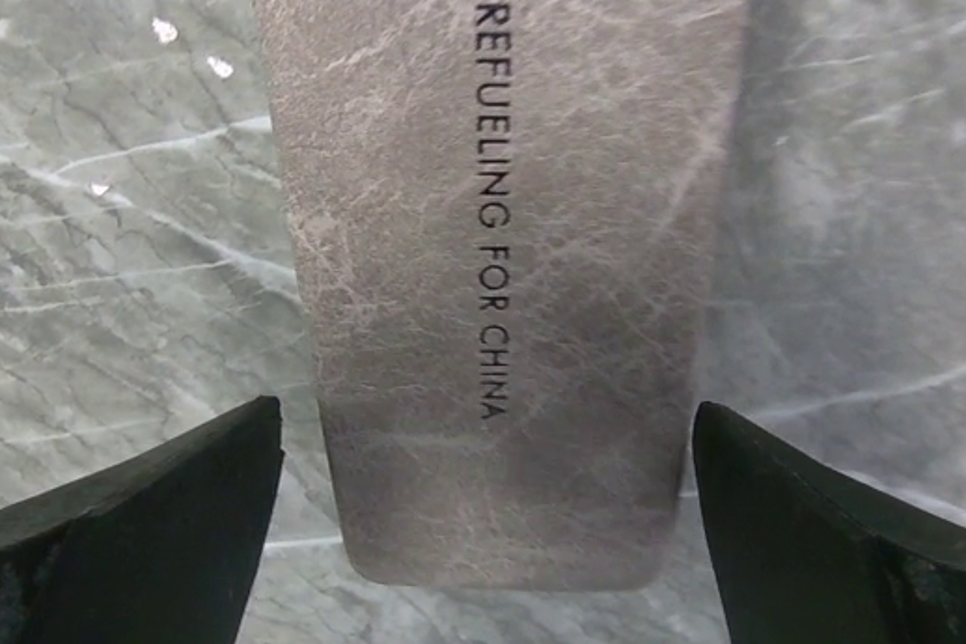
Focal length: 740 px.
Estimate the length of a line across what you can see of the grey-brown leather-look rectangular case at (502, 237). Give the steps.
Physical size ~ 6.3 cm
Edge pixels: (293, 237), (711, 237)
Size in the image = 711 - 293 = 418 px
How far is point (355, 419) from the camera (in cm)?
12.8
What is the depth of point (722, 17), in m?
0.094
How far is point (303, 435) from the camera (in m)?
0.174
